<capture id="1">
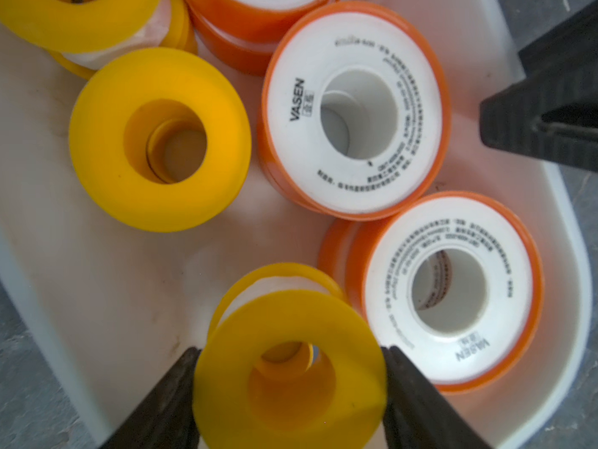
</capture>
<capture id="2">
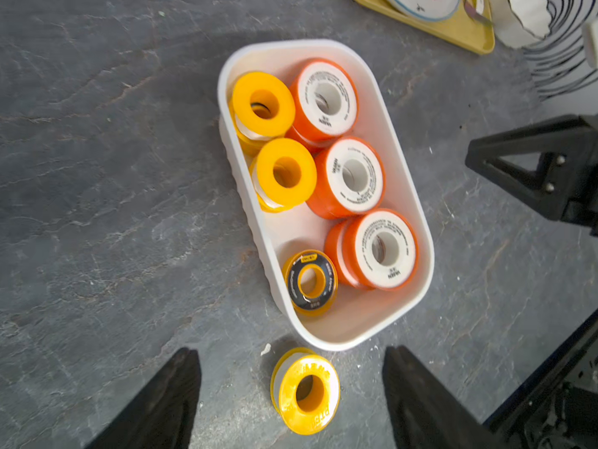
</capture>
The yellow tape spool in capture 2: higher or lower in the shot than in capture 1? lower
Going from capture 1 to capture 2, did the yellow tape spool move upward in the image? no
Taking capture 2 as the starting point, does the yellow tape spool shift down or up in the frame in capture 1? up
